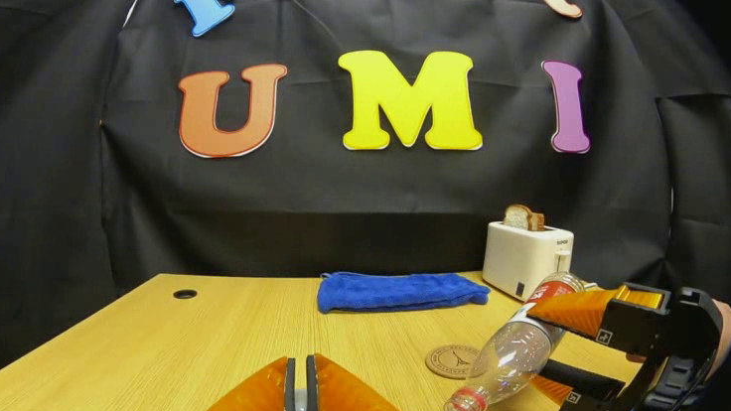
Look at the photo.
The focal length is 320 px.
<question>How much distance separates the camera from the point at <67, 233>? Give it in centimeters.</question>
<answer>Depth: 55.4 cm.</answer>
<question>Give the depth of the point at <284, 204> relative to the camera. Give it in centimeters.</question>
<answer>The depth is 73.4 cm.</answer>
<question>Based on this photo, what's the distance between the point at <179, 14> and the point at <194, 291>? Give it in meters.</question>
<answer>It's about 0.991 m.</answer>
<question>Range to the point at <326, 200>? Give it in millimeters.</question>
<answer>Estimated at 740 mm.</answer>
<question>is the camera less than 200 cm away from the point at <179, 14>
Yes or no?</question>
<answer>yes</answer>
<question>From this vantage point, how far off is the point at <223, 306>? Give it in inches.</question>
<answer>Estimated at 21.0 in.</answer>
